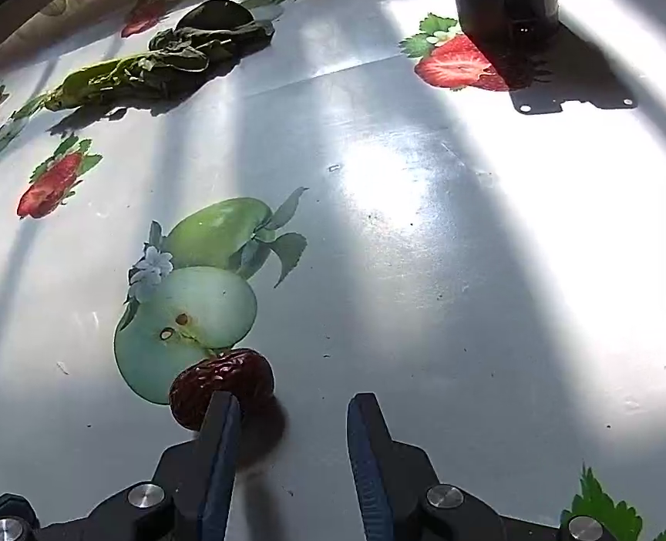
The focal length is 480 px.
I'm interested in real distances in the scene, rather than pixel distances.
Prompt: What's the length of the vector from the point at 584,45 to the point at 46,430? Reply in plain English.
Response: Around 30.6 centimeters.

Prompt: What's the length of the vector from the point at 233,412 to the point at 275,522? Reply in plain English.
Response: Around 3.7 centimeters.

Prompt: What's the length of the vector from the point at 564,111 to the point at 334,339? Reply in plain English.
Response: Around 13.6 centimeters.

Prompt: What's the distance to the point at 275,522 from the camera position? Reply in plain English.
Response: The point at 275,522 sits about 11.7 centimeters away.

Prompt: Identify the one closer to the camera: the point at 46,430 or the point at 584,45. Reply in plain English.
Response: The point at 46,430, I think.

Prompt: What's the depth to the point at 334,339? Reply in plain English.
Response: Around 14.7 centimeters.

